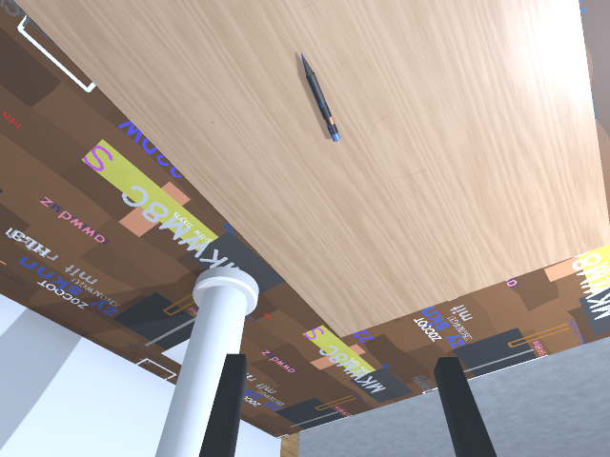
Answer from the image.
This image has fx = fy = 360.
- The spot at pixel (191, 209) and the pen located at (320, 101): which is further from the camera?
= spot at pixel (191, 209)
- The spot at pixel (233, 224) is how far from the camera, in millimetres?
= 441
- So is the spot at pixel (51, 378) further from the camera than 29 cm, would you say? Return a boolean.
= True
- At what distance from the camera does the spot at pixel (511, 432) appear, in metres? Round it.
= 2.30
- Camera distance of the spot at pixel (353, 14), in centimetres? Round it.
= 30
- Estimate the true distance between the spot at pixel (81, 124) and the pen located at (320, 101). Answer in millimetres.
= 243
